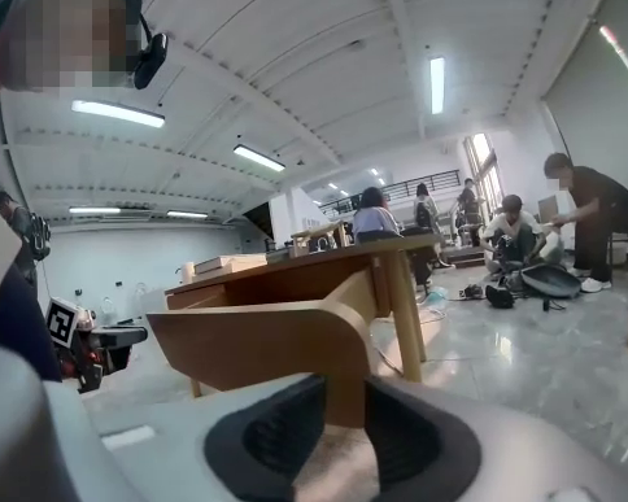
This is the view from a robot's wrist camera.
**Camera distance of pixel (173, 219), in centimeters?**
537.2 cm

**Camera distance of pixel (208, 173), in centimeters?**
397.5 cm

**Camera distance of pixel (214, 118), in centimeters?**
267.7 cm

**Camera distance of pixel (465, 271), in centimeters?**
243.1 cm

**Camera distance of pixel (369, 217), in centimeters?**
159.3 cm

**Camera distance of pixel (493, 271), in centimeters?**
166.0 cm

